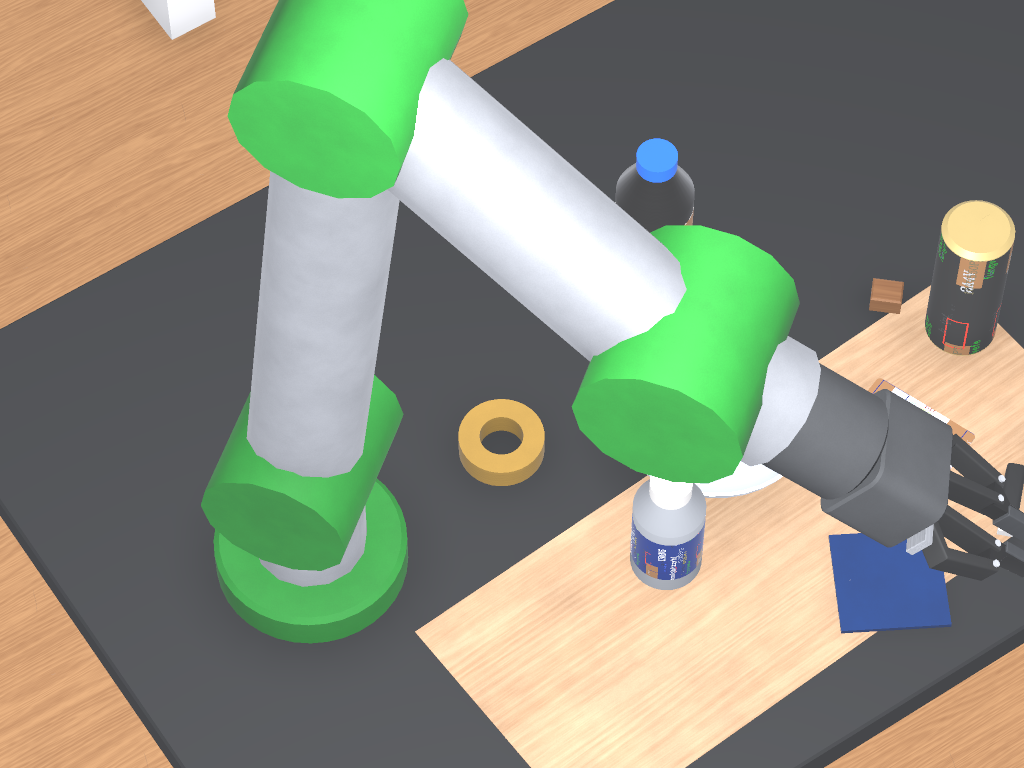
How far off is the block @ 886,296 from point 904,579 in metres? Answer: 0.23m
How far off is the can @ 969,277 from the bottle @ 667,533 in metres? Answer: 0.30m
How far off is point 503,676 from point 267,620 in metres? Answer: 0.17m
